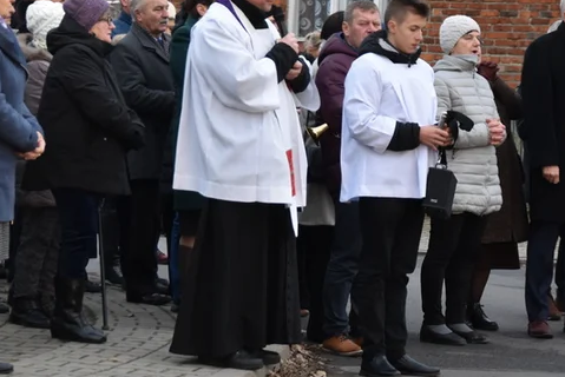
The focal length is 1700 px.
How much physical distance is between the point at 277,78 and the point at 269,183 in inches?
20.9

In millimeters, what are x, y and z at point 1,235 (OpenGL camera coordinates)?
(-1341, -223, -8108)

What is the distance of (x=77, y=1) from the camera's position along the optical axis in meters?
9.25

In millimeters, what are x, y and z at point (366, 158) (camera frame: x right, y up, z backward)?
(430, 155, -8739)

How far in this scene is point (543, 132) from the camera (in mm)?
10656

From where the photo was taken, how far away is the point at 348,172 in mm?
8874

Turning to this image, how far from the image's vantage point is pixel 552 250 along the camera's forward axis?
1077 cm

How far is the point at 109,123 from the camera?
9.11 metres

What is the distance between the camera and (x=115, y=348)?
9.11 m

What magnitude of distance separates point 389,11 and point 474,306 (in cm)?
272

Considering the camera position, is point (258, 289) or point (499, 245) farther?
point (499, 245)

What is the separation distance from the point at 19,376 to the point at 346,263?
231cm

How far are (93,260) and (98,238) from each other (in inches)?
167

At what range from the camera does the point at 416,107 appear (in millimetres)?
8919

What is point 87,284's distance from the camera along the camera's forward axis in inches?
416

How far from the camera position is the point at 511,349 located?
10.1 metres

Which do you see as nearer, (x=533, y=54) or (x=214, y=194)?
(x=214, y=194)

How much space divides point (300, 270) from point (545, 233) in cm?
159

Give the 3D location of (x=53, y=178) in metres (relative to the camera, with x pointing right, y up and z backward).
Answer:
(-1.23, 0.05, -9.11)

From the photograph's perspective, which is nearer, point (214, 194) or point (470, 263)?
point (214, 194)

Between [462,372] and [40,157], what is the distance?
254 cm
